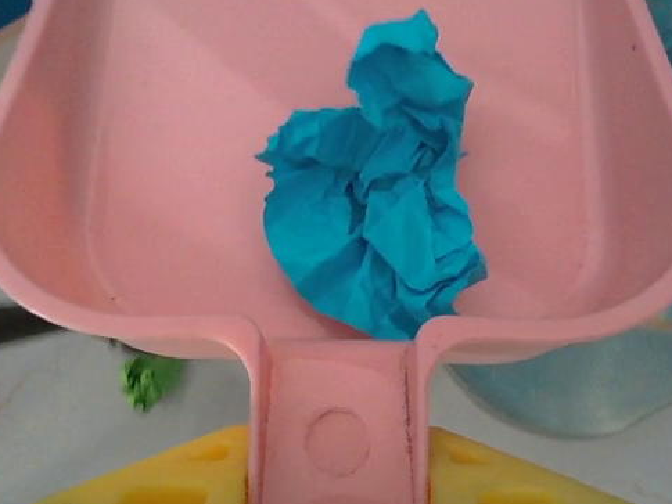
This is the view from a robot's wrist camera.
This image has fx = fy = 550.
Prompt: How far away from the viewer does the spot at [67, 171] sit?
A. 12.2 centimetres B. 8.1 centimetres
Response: A

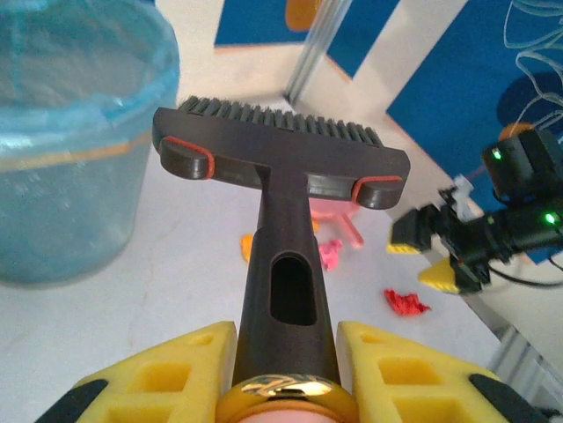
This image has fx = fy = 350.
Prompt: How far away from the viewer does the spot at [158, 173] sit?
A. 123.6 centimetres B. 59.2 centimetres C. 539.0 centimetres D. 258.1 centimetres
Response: B

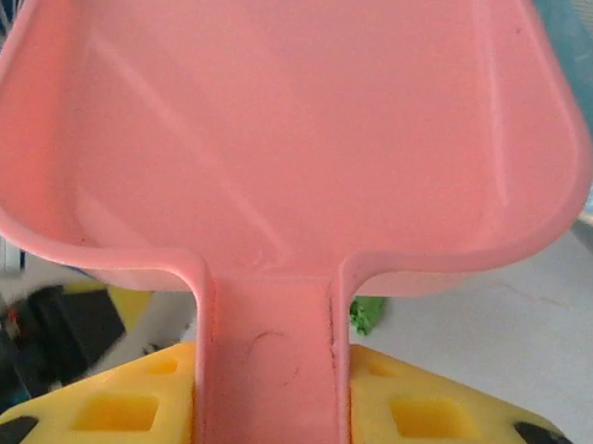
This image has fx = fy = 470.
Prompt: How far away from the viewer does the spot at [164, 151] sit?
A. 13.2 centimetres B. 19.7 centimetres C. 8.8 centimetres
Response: A

